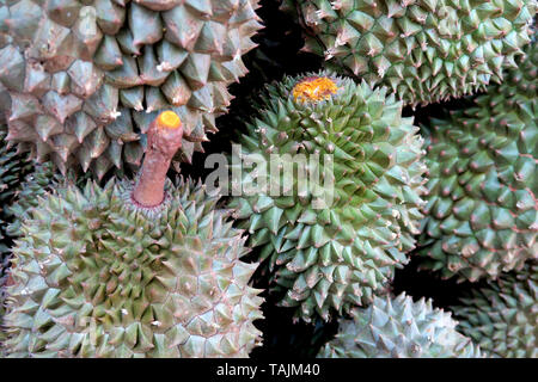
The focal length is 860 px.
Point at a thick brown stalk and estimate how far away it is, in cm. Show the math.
Position in the image: (158, 159)
Endpoints: (145, 207), (171, 111)
Size in pixels = √((171 − 145)² + (207 − 111)²) = 99 px
Actual size ≈ 7.2 cm
Depth = focal length × actual size / size in pixels = 860 × 7.2 / 99 = 62.5 cm
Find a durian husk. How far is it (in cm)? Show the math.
Position in the image: (361, 196)
Endpoints: (325, 320), (340, 79)
Size in pixels = √((340 − 325)² + (320 − 79)²) = 241 px
Actual size ≈ 21.1 cm
Depth = focal length × actual size / size in pixels = 860 × 21.1 / 241 = 75.3 cm
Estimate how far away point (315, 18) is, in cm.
76.3
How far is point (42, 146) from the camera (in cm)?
68.5
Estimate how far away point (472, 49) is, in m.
0.785
